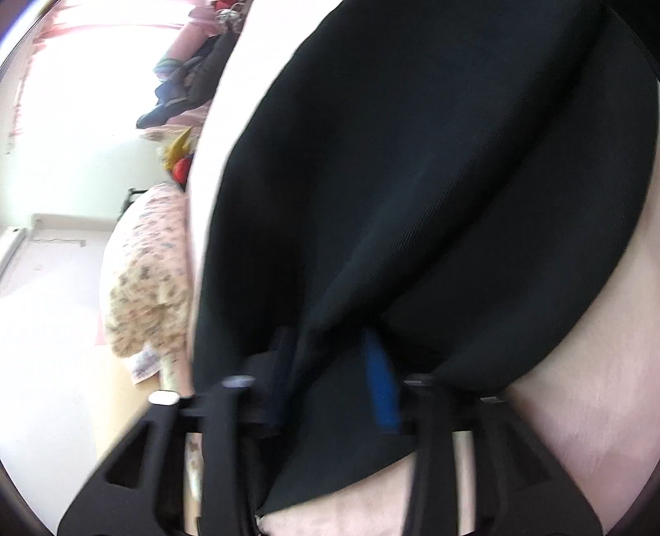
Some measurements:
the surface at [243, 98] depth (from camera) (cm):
39.6
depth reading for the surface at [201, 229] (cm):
61.8
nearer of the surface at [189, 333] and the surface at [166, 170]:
surface at [189, 333]
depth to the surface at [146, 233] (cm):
69.0
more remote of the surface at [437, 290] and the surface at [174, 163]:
surface at [174, 163]
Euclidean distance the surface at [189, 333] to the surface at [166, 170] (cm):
138.5
